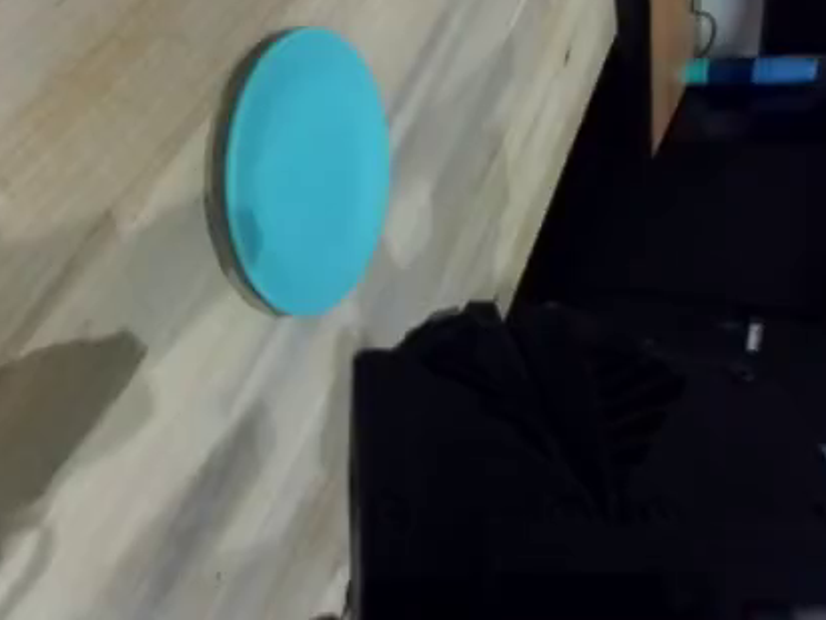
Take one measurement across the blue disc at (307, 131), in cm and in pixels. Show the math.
Real size ≈ 11.3 cm
Endpoints: (307, 29), (307, 314)
Size in pixels = 314 − 29 = 285 px
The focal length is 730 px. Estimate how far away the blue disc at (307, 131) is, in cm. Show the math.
Depth = focal length × real size ÷ size in pixels = 730 × 11.3 ÷ 285 = 28.9 cm
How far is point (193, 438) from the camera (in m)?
0.260
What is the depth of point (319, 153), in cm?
30.0
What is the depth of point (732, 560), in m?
0.104
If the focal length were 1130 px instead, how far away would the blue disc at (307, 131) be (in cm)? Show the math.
Depth = focal length × real size ÷ size in pixels = 1130 × 11.3 ÷ 285 = 44.8 cm
